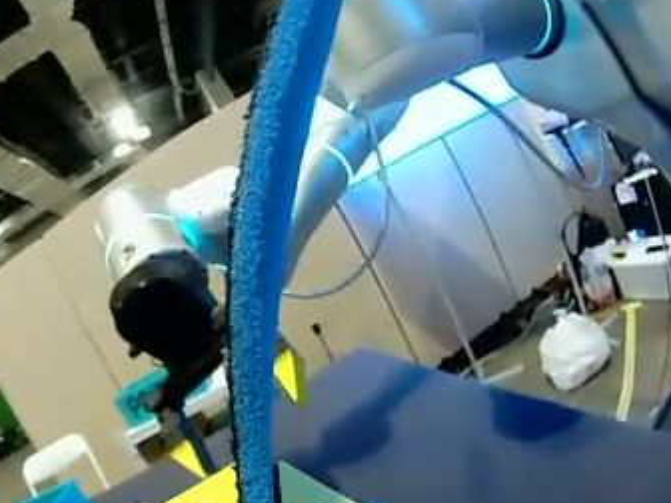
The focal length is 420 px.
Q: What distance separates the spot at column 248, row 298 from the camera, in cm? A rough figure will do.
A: 6
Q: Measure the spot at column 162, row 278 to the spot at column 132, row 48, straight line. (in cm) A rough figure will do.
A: 586
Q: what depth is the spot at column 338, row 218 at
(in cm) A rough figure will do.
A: 219
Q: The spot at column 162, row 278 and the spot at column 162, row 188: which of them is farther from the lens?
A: spot at column 162, row 188
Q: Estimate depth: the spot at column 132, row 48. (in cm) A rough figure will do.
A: 478
